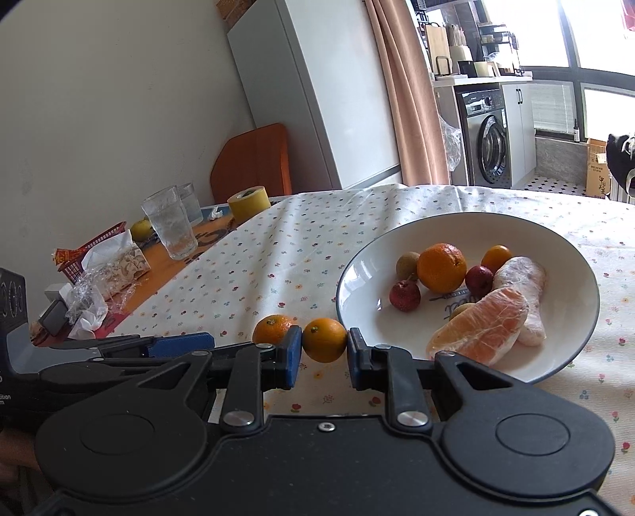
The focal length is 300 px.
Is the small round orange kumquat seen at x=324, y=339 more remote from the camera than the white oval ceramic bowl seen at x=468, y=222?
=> no
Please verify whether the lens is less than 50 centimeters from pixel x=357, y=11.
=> no
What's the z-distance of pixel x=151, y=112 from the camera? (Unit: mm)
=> 999 millimeters
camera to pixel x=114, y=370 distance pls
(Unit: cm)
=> 10.8 centimeters
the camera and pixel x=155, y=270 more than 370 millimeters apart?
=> yes
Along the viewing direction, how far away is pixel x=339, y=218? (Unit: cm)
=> 44.9 centimeters
